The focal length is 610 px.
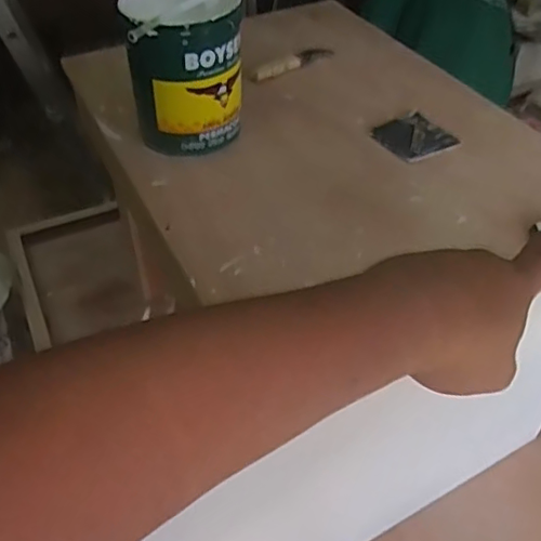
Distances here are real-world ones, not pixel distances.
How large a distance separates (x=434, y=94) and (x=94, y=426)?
96.7 cm

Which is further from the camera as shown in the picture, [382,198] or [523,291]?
[382,198]

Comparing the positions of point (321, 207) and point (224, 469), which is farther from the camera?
point (321, 207)

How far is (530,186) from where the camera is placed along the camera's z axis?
0.866 m

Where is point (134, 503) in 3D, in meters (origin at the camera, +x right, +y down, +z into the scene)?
(-0.048, 0.082, 0.210)

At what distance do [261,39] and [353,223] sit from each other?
526mm

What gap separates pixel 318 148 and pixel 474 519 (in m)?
0.589

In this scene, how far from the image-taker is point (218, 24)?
816mm

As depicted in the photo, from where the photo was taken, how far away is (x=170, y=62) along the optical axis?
0.827 m

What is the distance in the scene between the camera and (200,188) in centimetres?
87.4

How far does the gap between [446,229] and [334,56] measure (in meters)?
0.489

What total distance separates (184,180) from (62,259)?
32.18 inches

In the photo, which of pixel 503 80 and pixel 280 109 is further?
pixel 503 80

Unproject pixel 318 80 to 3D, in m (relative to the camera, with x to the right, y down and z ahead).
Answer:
(0.082, -0.328, 1.087)

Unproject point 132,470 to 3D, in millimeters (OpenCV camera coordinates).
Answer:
(-47, 68, 204)

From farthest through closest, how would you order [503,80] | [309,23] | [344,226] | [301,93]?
[503,80]
[309,23]
[301,93]
[344,226]

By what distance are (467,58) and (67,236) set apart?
1145 mm

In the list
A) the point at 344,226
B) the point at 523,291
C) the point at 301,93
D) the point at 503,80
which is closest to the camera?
the point at 523,291

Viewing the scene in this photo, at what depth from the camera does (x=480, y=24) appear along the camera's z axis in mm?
1631

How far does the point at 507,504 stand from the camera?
539 mm

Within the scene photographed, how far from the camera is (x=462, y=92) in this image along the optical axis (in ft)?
3.393

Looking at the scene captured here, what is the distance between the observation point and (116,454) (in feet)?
0.648

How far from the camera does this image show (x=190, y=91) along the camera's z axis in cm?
85.9
